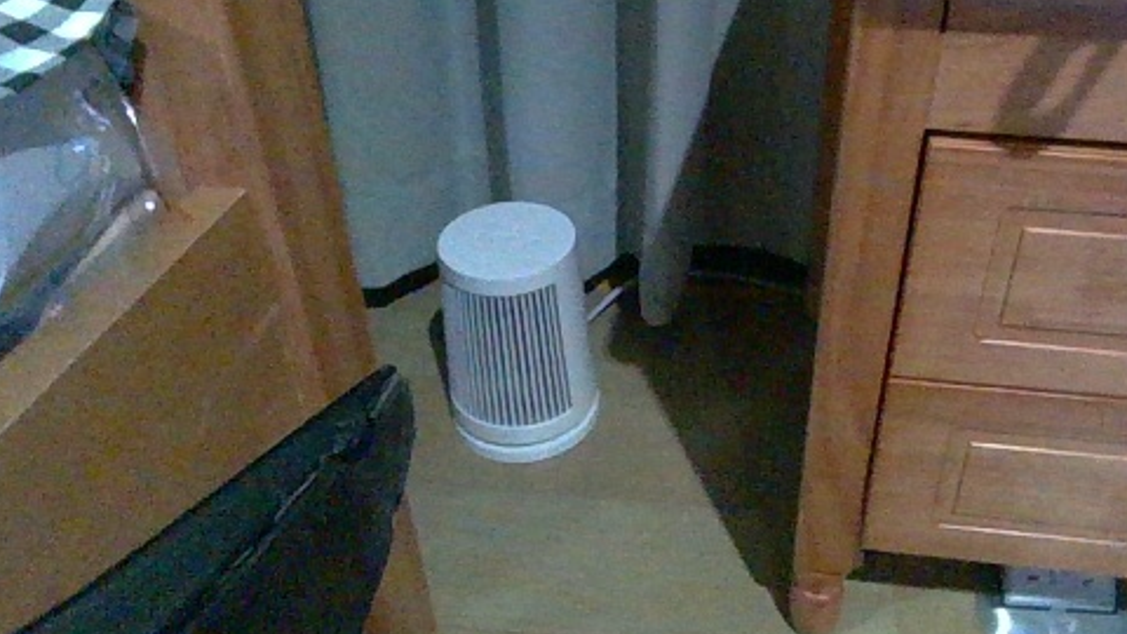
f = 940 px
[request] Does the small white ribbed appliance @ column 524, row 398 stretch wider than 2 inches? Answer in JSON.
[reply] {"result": true}
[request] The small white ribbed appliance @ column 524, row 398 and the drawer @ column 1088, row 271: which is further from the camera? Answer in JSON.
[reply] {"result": "small white ribbed appliance"}
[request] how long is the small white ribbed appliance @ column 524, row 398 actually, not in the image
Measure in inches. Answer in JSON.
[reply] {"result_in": 8.7}
